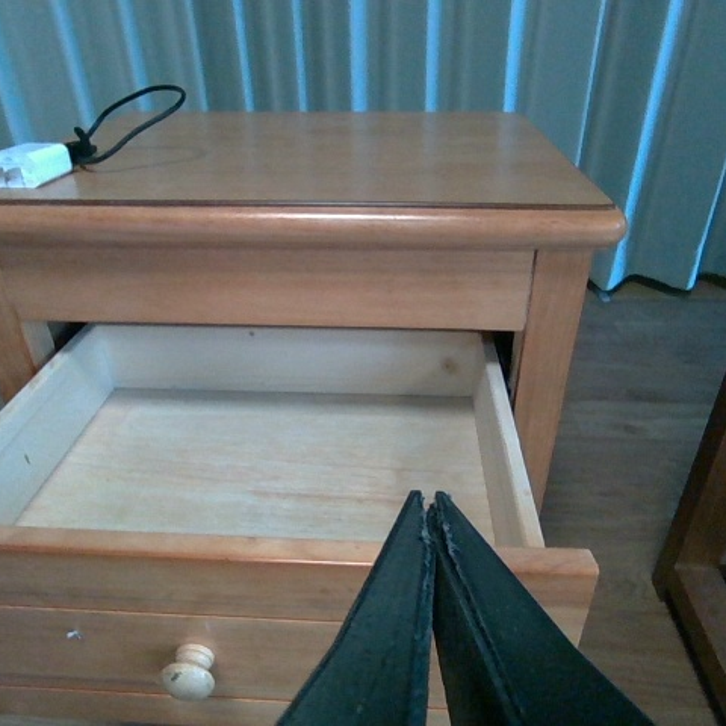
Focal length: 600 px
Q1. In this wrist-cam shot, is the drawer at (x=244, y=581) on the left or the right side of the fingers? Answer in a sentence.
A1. Relative to my fingers, the drawer at (x=244, y=581) is on my left.

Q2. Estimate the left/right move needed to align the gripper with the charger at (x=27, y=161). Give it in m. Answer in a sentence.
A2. Taken left-right from the claw, the charger at (x=27, y=161) is located 0.25 meters left.

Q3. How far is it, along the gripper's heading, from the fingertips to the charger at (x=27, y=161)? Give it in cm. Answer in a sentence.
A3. The remaining forward travel before the fingers are even with the charger at (x=27, y=161) is 36 centimeters.

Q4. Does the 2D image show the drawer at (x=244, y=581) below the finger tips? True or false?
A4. True.

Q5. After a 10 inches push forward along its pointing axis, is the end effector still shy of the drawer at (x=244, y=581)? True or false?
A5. false

